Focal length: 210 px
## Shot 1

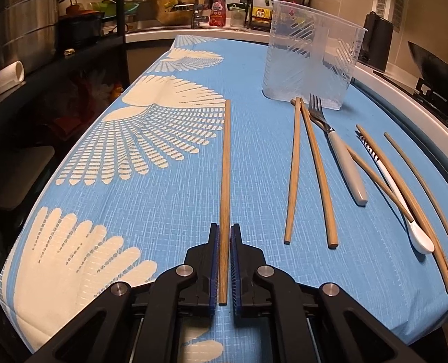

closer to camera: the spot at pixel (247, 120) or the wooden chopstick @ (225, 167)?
wooden chopstick @ (225, 167)
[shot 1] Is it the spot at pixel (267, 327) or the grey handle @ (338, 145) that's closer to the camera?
spot at pixel (267, 327)
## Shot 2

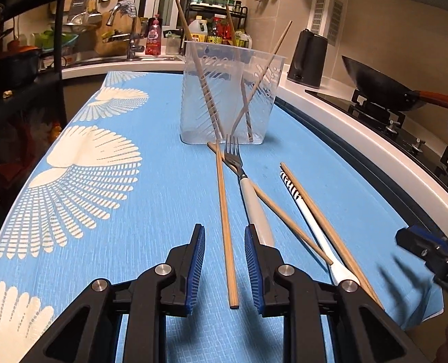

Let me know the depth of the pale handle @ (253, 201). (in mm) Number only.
209
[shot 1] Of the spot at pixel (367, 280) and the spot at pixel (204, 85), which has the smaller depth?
spot at pixel (367, 280)
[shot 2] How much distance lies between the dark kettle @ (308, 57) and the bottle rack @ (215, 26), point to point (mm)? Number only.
713
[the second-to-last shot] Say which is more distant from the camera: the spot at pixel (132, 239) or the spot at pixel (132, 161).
spot at pixel (132, 161)
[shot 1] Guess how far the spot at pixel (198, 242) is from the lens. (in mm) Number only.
123
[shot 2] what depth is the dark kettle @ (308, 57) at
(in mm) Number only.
707
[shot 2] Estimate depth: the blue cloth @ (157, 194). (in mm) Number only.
217
